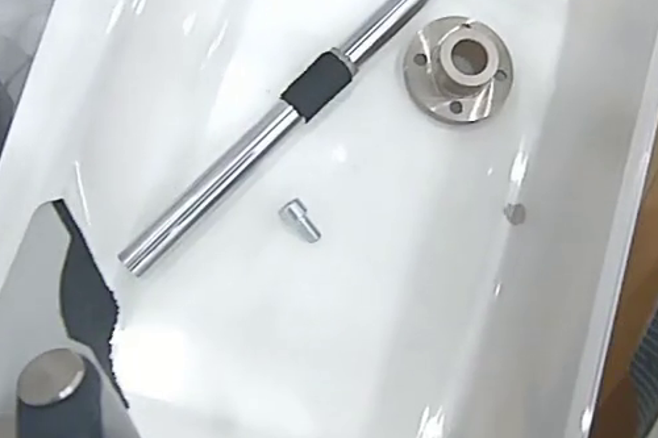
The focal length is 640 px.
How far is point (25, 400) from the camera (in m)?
0.077
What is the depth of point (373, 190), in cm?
31.1
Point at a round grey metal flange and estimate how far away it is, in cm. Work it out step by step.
Location: (455, 63)
Endpoints: (413, 37), (503, 101)
Apparent size = sqrt((503 - 413)^2 + (101 - 37)^2) = 110 px
Physical size ≈ 5.7 cm
Distance from the camera = focal length * physical size / apparent size = 640 * 5.7 / 110 = 33.2 cm
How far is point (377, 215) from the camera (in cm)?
30.8
